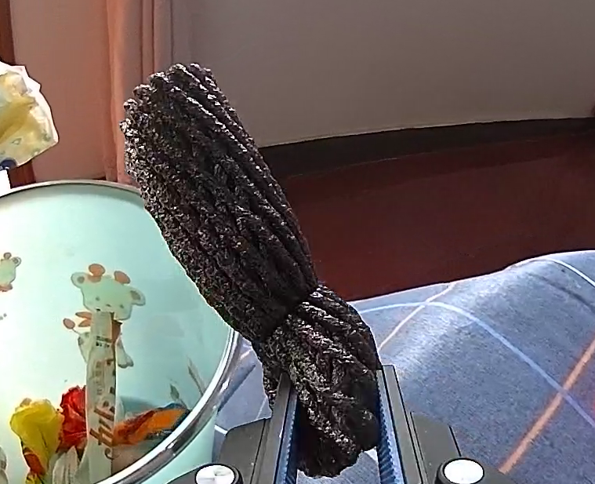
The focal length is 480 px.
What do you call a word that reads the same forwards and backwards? A palindrome
What is the distance between the camera and the surface at (393, 214)? Roughly is fine. Tell me briefly. 1347mm, roughly.
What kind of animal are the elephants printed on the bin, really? Giraffes
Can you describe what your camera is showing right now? My gripper is holding a dark, braided-looking bundle pinched in near the middle, with a pale green bin containing colourful wrappers on the left and a blue checked cloth on the right.
Do you think the surface at (96, 336) or the surface at (402, 424) is closer to the camera? Answer in a sentence. Pretty sure it's the surface at (402, 424).
i need the depth for the blue checked cloth @ (495, 362)
Roughly is fine. Tell me briefly. Depth: 204mm.
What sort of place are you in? Indoors, in a room
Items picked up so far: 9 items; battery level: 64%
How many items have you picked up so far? I have picked up 9 items so far.
